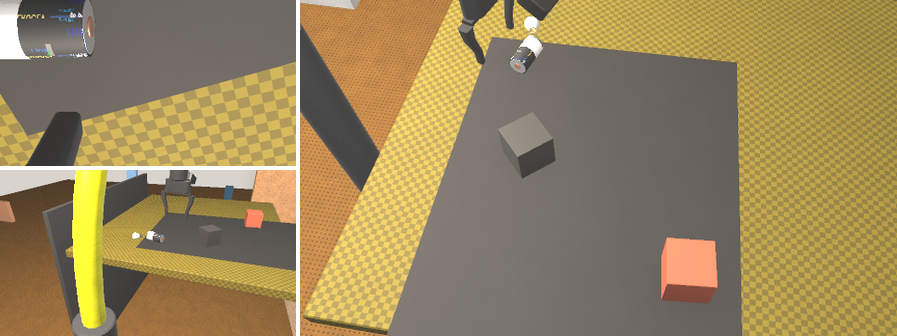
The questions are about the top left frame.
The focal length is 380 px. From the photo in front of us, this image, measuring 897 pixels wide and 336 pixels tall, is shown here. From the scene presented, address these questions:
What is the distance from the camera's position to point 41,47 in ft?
0.657

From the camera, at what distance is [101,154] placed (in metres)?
0.279

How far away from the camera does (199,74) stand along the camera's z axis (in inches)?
9.50

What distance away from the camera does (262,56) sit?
233mm

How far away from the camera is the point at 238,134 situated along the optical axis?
265 millimetres

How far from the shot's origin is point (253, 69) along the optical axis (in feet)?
0.779

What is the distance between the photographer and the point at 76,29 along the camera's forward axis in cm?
19.4
